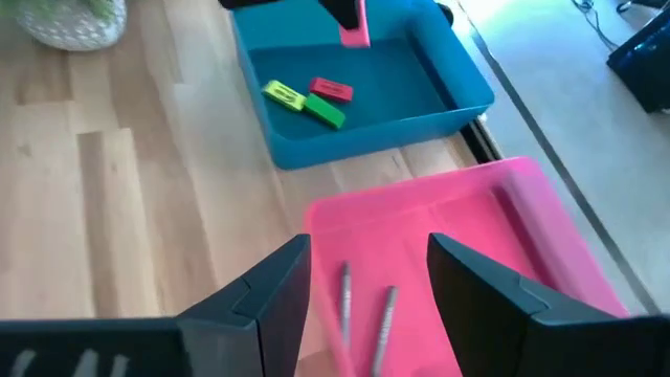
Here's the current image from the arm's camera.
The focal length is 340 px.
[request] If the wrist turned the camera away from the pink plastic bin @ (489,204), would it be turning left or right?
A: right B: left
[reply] B
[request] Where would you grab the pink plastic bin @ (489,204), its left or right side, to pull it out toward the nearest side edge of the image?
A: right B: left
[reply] A
